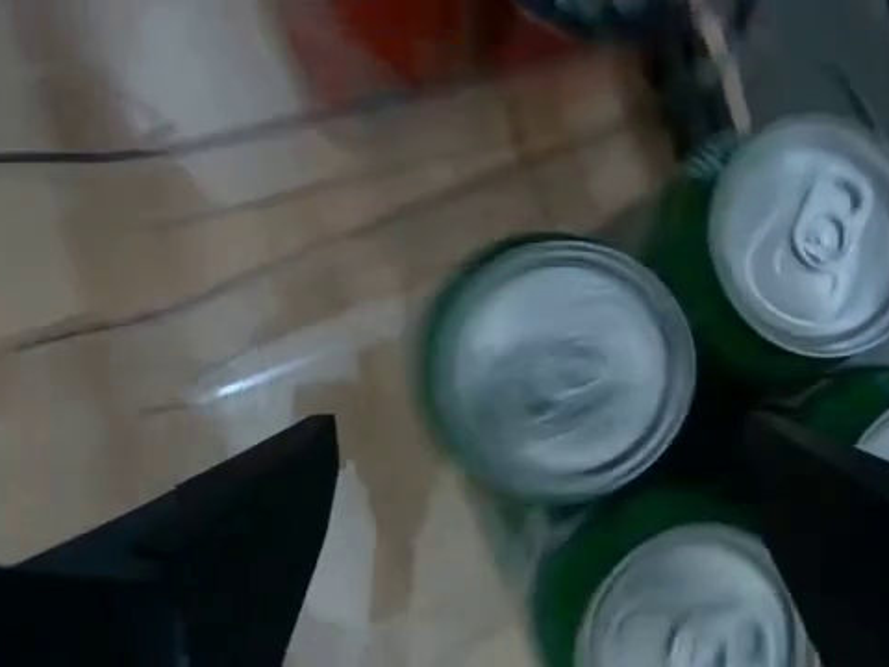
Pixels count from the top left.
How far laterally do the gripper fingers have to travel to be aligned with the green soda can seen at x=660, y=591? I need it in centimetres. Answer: 3.0 right
